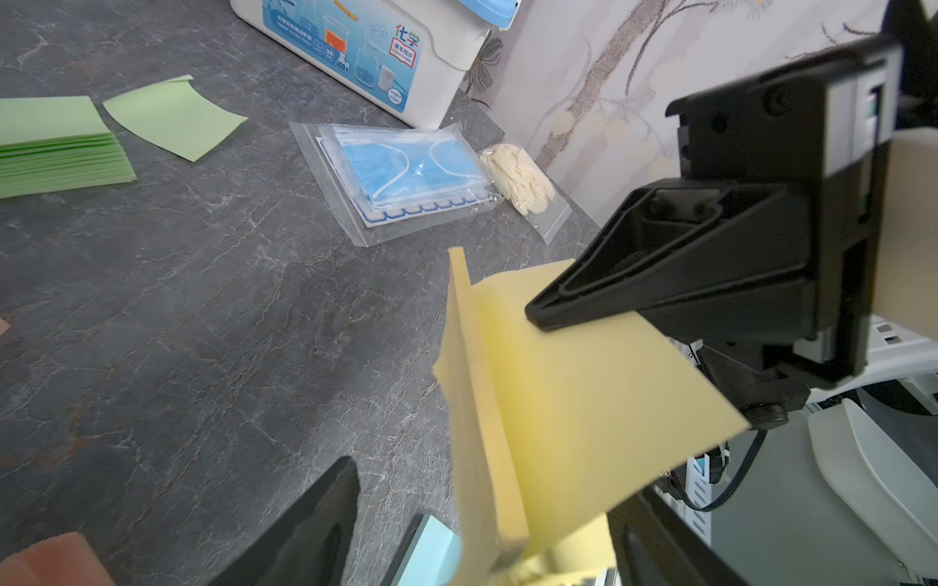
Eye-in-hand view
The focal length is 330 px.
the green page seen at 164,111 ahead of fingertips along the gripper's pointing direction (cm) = 26.7
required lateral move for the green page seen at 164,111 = left
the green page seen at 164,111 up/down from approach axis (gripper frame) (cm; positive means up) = 9.0
